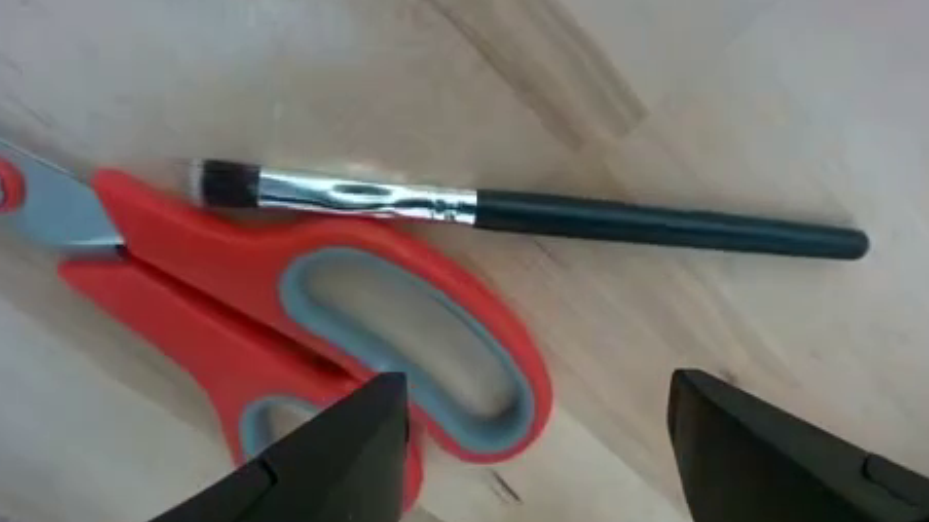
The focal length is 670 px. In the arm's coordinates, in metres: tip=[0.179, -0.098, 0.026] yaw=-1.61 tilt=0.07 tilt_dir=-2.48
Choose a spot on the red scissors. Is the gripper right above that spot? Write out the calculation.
Red scissors: pixel (299, 329)
Where the gripper would land: (531, 309)
Gap right in the image ≈ -0.048 m
Gap up in the image ≈ 0.000 m
Image right, in the arm's axes = (cos(yaw), sin(yaw)) = (cos(-1.61), sin(-1.61)) = (-0.039, -0.999)
Image up, in the arm's axes = (-sin(yaw), cos(yaw)) = (0.999, -0.039)
Move = gap right · image right + gap up · image up = -0.048 · (-0.039, -0.999) + 0.000 · (0.999, -0.039) = (0.002, 0.048) m
Target = tip + move = (0.179, -0.098) + (0.002, 0.048) = (0.181, -0.050) m
Length of the move = √(0.002² + 0.048²) = 0.048 m
Lined up (within 0.02 m)? 0.048 ≥ 0.02, so no
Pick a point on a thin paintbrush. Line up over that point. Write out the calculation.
Thin paintbrush: pixel (535, 206)
Where the gripper would land: (531, 309)
Gap right in the image ≈ -0.001 m
Gap up in the image ≈ 0.025 m
Image right, in the arm's axes = (cos(yaw), sin(yaw)) = (cos(-1.61), sin(-1.61)) = (-0.039, -0.999)
Image up, in the arm's axes = (-sin(yaw), cos(yaw)) = (0.999, -0.039)
Move = gap right · image right + gap up · image up = -0.001 · (-0.039, -0.999) + 0.025 · (0.999, -0.039) = (0.025, 0.000) m
Target = tip + move = (0.179, -0.098) + (0.025, 0.000) = (0.204, -0.098) m
Length of the move = √(0.025² + 0.000²) = 0.025 m
Lined up already (within 0.02 m)? 0.025 ≥ 0.02, so no
